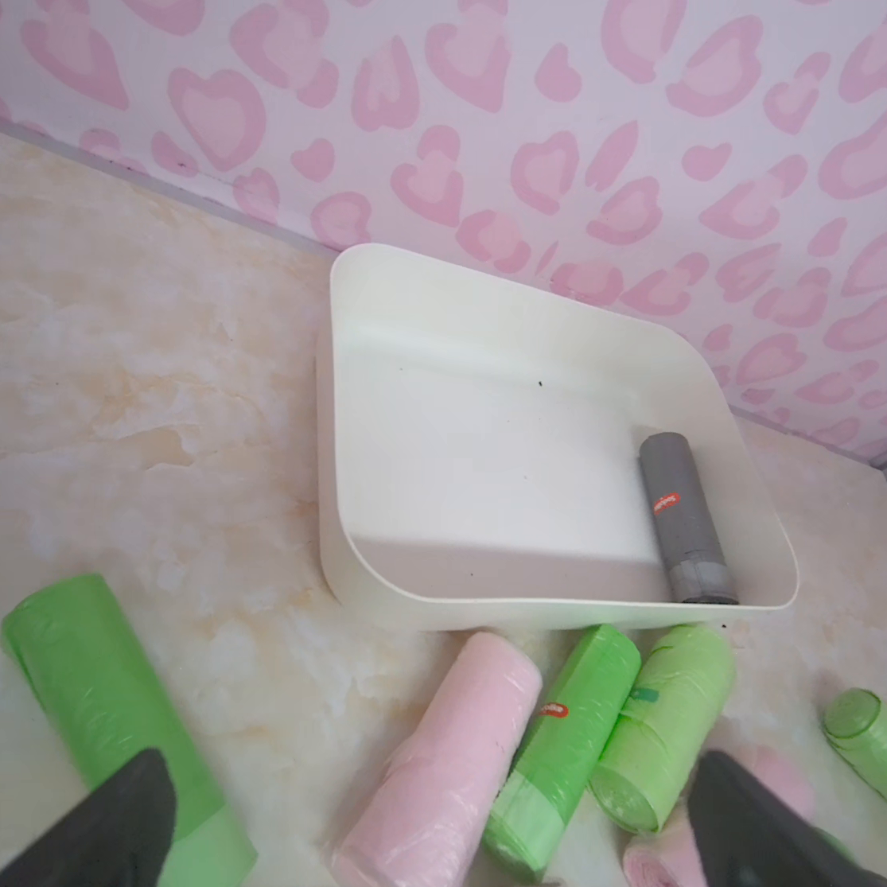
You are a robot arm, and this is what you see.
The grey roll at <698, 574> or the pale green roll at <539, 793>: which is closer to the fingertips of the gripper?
the pale green roll
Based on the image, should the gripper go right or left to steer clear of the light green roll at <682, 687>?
left
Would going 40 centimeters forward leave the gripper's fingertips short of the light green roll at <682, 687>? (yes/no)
no
